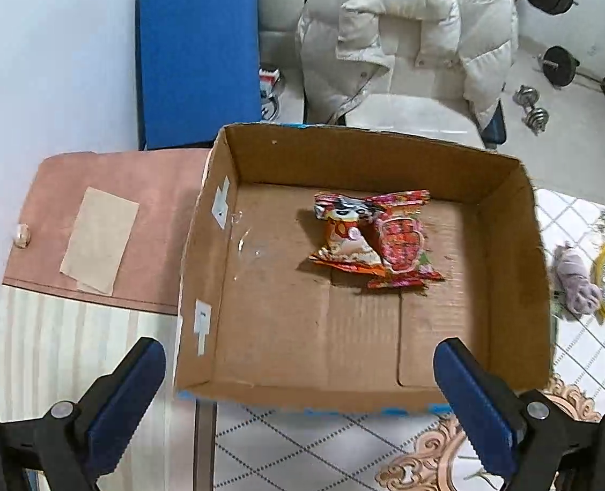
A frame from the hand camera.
estimated depth of the point at (378, 186) (cm) = 39
open brown cardboard box pixel = (518, 255)
